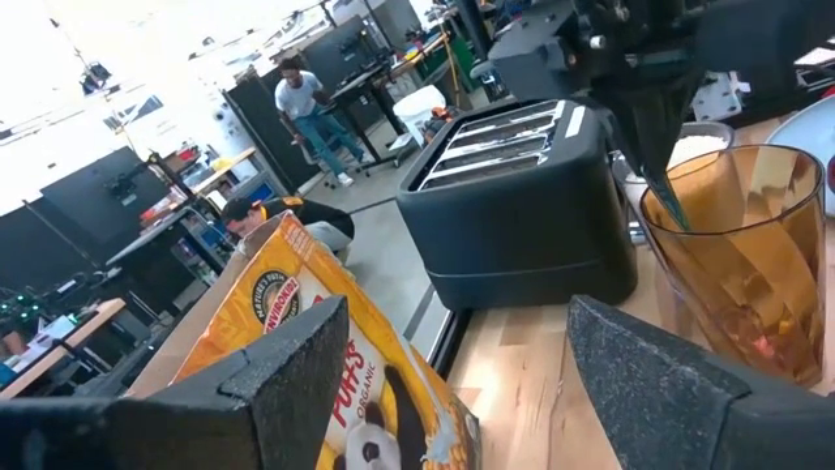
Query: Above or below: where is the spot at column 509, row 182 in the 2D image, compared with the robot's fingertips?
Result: The spot at column 509, row 182 appears above the robot's fingertips in the 2D image.
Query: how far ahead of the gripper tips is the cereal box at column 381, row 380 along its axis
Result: Approx. 6 inches.
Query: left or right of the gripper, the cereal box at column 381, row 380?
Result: Looks like left.
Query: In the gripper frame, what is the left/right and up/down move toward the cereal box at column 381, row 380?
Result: Go 2 inches left and 6 inches down.
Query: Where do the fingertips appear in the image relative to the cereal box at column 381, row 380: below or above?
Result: The fingertips appear above the cereal box at column 381, row 380 in the image.
